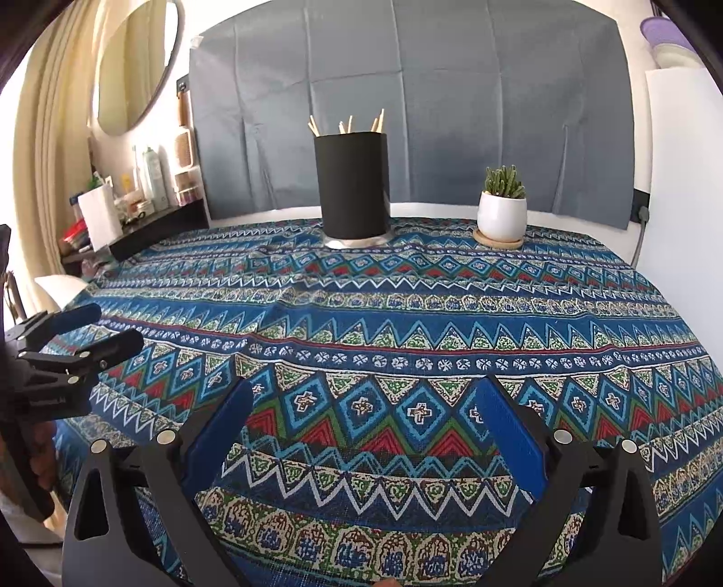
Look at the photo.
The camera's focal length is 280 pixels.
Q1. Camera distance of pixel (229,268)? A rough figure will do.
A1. 37 centimeters

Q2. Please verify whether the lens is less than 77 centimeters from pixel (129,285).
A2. yes

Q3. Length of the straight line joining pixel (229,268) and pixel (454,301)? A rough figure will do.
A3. 30 centimeters

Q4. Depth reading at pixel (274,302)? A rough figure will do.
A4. 27 centimeters

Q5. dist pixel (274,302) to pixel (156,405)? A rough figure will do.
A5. 15 centimeters

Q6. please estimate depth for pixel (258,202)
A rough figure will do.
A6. 67 centimeters

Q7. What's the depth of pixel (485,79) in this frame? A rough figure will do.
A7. 40 centimeters

